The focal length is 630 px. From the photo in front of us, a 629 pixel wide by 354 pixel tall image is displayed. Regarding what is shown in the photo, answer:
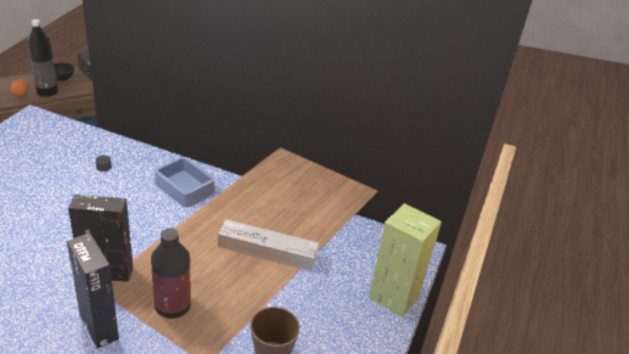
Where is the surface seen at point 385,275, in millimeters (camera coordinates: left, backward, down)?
(-123, -1133, 174)

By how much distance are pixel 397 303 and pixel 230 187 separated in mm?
467

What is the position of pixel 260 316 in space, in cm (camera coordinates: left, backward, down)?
(8.9, -103.6, 23.1)

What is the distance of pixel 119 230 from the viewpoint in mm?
1067

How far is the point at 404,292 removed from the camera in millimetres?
1124

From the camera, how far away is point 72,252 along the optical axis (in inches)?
37.37

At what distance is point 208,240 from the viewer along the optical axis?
4.131ft

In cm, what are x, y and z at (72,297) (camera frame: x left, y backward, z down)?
(43.9, -110.0, 22.0)

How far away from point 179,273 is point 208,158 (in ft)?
2.730

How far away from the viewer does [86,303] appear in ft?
3.194

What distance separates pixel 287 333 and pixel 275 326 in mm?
24

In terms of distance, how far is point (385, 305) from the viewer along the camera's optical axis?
116.9cm

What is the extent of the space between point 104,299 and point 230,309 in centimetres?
24.3

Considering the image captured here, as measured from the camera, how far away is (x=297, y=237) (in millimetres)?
1241

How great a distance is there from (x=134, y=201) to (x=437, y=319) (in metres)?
1.437

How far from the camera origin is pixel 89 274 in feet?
3.014

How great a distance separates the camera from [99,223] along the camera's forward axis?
3.464ft
